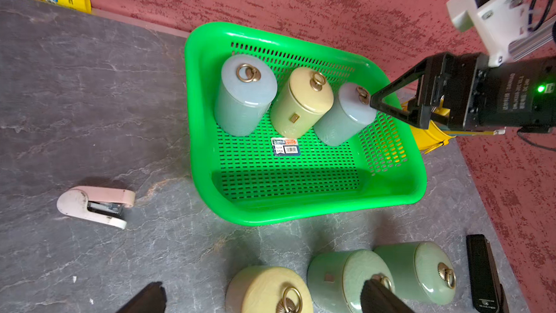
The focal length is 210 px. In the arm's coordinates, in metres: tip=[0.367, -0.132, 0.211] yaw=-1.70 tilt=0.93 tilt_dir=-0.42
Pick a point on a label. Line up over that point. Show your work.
Label: at (284, 146)
Spot straight below the gripper: (207, 276)
Error right in the image ≈ 0.115 m
Error up in the image ≈ 0.201 m
Image right, in the arm's axes = (cos(yaw), sin(yaw)) = (cos(-1.70), sin(-1.70)) = (-0.129, -0.992)
Image up, in the arm's axes = (-sin(yaw), cos(yaw)) = (0.992, -0.129)
Move = error right × image right + error up × image up = 0.115 × (-0.129, -0.992) + 0.201 × (0.992, -0.129) = (0.185, -0.140) m
Target = tip + move = (0.367, -0.132) + (0.185, -0.140) = (0.552, -0.272) m
Length of the move = √(0.185² + (-0.140)²) = 0.232 m
Lined up already (within 0.02 m)? 0.232 ≥ 0.02, so no
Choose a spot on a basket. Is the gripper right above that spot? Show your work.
Basket: at (258, 188)
Spot straight below the gripper: (207, 276)
Error right in the image ≈ 0.065 m
Error up in the image ≈ 0.119 m
Image right, in the arm's axes = (cos(yaw), sin(yaw)) = (cos(-1.70), sin(-1.70)) = (-0.129, -0.992)
Image up, in the arm's axes = (-sin(yaw), cos(yaw)) = (0.992, -0.129)
Move = error right × image right + error up × image up = 0.065 × (-0.129, -0.992) + 0.119 × (0.992, -0.129) = (0.110, -0.080) m
Target = tip + move = (0.367, -0.132) + (0.110, -0.080) = (0.477, -0.212) m
Length of the move = √(0.110² + (-0.080)²) = 0.136 m
Lined up (within 0.02 m)? 0.136 ≥ 0.02, so no
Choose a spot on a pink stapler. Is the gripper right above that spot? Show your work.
Pink stapler: at (95, 204)
Spot straight below the gripper: (207, 276)
Error right in the image ≈ -0.134 m
Error up in the image ≈ 0.071 m
Image right, in the arm's axes = (cos(yaw), sin(yaw)) = (cos(-1.70), sin(-1.70)) = (-0.129, -0.992)
Image up, in the arm's axes = (-sin(yaw), cos(yaw)) = (0.992, -0.129)
Move = error right × image right + error up × image up = -0.134 × (-0.129, -0.992) + 0.071 × (0.992, -0.129) = (0.088, 0.124) m
Target = tip + move = (0.367, -0.132) + (0.088, 0.124) = (0.455, -0.008) m
Length of the move = √(0.088² + 0.124²) = 0.152 m
Lined up (within 0.02 m)? 0.152 ≥ 0.02, so no
